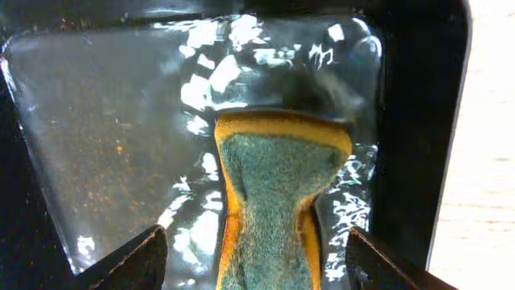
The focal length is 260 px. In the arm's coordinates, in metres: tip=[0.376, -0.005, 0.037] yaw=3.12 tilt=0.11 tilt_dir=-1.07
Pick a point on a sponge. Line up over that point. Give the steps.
Sponge: at (277, 193)
Spot straight below the gripper: (256, 220)
Gap right in the image ~ 0.008 m
Gap up in the image ~ 0.013 m
Image right, in the arm's axes = (cos(yaw), sin(yaw)) = (cos(3.12), sin(3.12)) = (-1.000, 0.022)
Image up, in the arm's axes = (-sin(yaw), cos(yaw)) = (-0.022, -1.000)
Move = gap right * image right + gap up * image up = 0.008 * (-1.000, 0.022) + 0.013 * (-0.022, -1.000) = (-0.008, -0.013) m
Target = tip + move = (0.376, -0.005) + (-0.008, -0.013) = (0.368, -0.018) m
Length of the move = sqrt((-0.008)**2 + (-0.013)**2) = 0.015 m
Lined up before moving (within 0.02 m)? 0.015 < 0.02, so yes
